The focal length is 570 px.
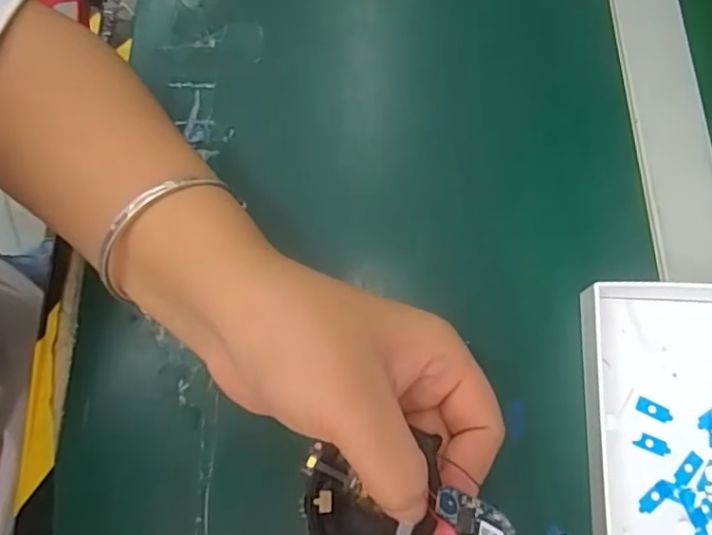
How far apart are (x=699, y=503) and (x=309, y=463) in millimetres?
174

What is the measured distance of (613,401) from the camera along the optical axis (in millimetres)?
262

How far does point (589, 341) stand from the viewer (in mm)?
262

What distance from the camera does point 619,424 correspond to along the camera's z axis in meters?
0.26

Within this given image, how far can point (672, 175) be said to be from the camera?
0.42 metres

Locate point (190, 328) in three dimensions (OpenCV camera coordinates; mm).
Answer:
(-61, 22, 222)

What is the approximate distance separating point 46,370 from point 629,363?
10.82 inches

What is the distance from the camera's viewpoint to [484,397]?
0.21 metres

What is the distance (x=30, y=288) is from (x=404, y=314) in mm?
321

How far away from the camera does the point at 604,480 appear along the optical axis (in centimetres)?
25.6

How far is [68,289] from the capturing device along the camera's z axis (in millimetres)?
295

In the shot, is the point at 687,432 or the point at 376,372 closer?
the point at 376,372

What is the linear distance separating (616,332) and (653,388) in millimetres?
30

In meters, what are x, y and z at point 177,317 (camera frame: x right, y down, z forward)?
(-0.066, 0.018, 0.224)

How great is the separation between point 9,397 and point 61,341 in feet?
0.22

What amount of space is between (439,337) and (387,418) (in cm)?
4.4

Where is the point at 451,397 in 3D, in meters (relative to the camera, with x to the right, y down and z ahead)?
(0.037, 0.048, 0.214)

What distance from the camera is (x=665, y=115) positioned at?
16.36 inches

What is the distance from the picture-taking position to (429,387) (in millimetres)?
215

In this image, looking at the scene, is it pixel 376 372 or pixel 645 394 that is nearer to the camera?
pixel 376 372
